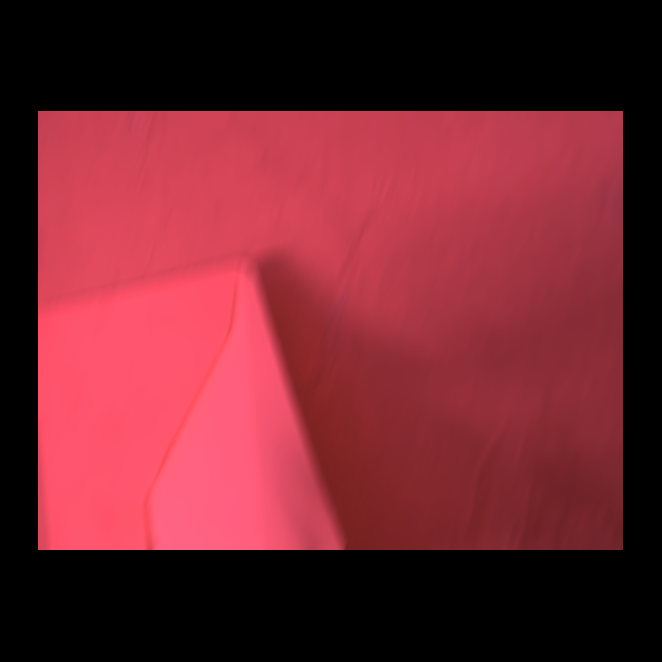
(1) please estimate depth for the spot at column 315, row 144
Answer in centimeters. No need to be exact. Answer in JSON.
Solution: {"answer_cm": 14}
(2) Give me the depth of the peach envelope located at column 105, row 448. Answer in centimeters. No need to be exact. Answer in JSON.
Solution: {"answer_cm": 17}
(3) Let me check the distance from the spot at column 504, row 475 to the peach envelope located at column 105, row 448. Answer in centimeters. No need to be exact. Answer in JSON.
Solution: {"answer_cm": 14}
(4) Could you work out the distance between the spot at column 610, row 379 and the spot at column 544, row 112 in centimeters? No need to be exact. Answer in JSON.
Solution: {"answer_cm": 6}
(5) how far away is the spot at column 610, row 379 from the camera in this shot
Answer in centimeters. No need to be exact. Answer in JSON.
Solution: {"answer_cm": 11}
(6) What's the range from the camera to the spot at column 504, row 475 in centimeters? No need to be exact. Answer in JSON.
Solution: {"answer_cm": 12}
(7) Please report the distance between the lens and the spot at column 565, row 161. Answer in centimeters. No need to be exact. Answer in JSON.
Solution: {"answer_cm": 12}
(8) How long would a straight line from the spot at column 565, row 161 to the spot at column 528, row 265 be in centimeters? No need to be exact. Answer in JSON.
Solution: {"answer_cm": 2}
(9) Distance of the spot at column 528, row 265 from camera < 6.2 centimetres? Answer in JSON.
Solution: {"answer": false}
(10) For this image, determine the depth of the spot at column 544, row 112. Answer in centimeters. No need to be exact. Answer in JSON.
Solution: {"answer_cm": 12}
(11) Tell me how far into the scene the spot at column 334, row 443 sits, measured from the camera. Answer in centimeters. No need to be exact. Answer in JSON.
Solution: {"answer_cm": 14}
